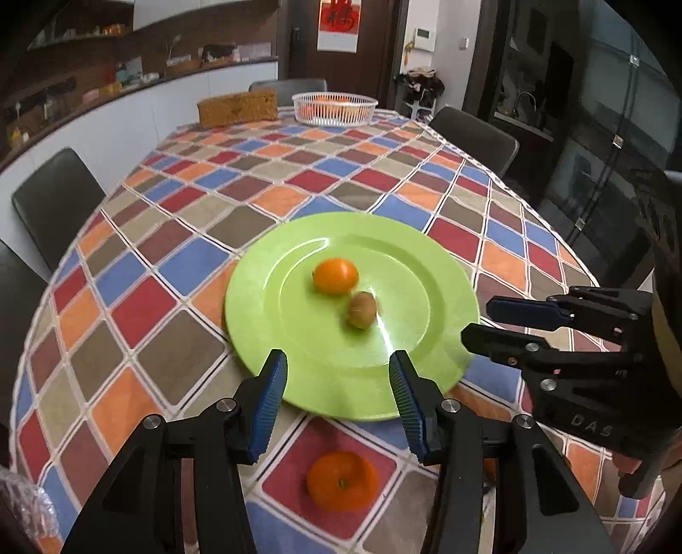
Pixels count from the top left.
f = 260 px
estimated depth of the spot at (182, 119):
1278 millimeters
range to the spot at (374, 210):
338 millimeters
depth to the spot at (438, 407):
78 millimeters
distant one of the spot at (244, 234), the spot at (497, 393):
the spot at (244, 234)
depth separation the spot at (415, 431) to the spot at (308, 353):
116 millimeters
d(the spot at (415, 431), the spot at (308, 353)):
126 millimeters
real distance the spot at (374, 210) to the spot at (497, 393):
264 millimeters
